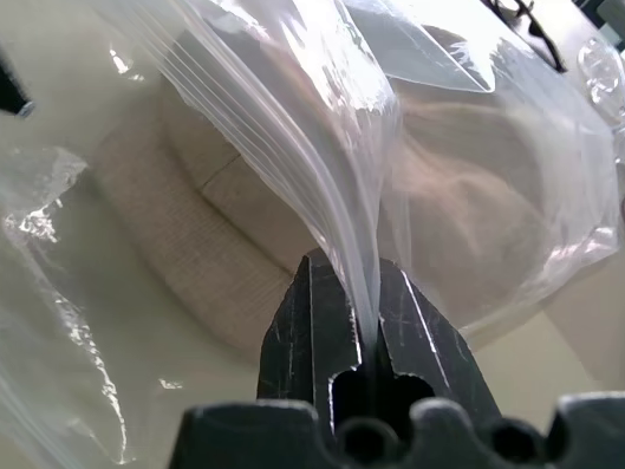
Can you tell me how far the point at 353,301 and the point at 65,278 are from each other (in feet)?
0.349

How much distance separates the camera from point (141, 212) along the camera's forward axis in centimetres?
16.2

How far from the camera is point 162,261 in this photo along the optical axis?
0.512 feet

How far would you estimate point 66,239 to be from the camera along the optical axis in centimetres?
14.7

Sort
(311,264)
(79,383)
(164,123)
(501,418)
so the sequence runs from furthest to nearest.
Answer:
(164,123) → (79,383) → (311,264) → (501,418)

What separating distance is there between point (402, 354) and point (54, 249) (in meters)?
0.121

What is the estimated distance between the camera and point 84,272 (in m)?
0.144

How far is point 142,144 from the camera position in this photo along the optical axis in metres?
0.173

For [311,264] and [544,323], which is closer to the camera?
[311,264]

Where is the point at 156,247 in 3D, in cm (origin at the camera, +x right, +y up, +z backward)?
(-5.3, -0.4, -15.7)

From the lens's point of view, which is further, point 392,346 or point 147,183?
point 147,183

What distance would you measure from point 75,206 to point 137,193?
2.1 centimetres

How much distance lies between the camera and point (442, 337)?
72mm

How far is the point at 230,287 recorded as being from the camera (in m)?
0.158

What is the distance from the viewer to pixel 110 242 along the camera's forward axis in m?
0.152

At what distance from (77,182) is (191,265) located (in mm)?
50

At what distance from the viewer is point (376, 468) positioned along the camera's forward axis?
5.2 cm

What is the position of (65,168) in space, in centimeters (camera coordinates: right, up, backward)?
(-8.7, 2.3, -16.4)

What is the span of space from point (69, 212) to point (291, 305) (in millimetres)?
111

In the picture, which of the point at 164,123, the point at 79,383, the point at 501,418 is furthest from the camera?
the point at 164,123

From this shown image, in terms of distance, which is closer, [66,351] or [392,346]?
[392,346]

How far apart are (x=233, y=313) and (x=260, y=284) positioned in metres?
0.014

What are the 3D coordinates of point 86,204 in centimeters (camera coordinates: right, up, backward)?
(-7.7, 1.0, -15.8)
